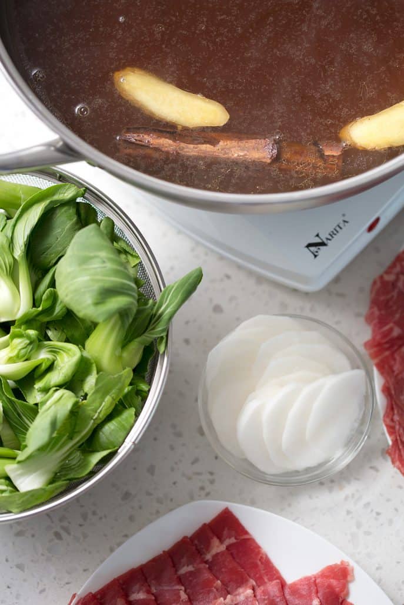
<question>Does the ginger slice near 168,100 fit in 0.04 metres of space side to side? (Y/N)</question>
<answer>Y</answer>
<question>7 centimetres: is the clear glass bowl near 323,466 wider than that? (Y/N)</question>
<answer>Y</answer>
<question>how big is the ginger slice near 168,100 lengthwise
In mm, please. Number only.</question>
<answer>72</answer>
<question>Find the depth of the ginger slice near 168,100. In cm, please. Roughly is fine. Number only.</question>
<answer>64</answer>
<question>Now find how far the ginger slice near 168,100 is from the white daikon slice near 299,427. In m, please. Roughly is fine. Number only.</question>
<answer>0.25</answer>
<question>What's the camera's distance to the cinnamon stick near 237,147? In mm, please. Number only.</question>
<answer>641</answer>
